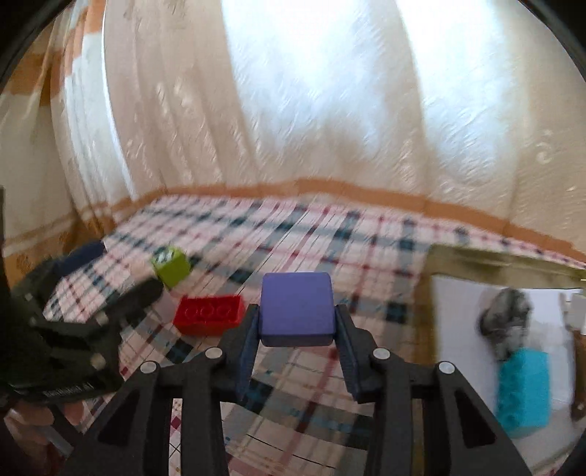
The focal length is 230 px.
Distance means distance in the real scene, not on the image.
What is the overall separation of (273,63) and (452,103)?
0.256m

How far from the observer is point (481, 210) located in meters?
0.249

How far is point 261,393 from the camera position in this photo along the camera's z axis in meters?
0.140

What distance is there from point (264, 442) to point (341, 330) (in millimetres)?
100

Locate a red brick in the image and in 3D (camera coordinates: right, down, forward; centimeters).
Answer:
(209, 314), at (-7.4, 5.3, 17.8)

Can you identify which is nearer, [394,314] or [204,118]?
[394,314]

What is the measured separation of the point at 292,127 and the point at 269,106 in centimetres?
5.1

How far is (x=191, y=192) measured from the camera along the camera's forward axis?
19.02 inches

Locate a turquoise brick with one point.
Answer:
(524, 392)

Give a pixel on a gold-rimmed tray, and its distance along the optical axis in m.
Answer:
[476, 256], 0.167 m

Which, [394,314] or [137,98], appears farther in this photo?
[137,98]

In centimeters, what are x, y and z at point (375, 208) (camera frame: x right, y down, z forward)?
(12.4, -6.7, 33.0)

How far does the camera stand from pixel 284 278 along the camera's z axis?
124 mm

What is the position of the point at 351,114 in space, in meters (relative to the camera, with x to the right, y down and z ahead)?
(0.078, -0.194, 0.265)

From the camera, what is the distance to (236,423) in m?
0.120

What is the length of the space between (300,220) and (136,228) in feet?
1.179

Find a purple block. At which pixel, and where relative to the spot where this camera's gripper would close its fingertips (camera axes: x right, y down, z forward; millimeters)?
(297, 308), offset (0, -8, -17)

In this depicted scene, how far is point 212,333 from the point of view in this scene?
0.581ft

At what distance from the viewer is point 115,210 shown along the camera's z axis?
0.574 m

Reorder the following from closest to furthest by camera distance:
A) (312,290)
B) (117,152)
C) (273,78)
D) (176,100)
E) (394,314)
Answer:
(312,290) < (394,314) < (273,78) < (176,100) < (117,152)

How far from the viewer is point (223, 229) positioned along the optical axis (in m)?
0.338
